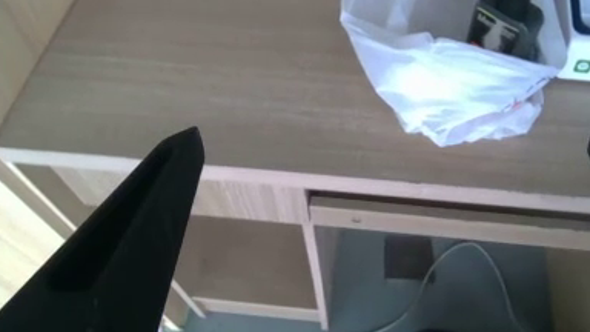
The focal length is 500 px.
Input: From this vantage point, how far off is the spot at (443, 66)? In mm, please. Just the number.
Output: 426
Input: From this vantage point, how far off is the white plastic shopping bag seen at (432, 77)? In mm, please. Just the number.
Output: 431
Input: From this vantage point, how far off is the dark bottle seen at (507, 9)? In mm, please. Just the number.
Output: 452
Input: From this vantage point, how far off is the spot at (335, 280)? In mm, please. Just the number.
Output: 1129
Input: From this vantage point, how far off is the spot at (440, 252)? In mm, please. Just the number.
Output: 1140
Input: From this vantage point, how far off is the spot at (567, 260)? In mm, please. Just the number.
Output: 988
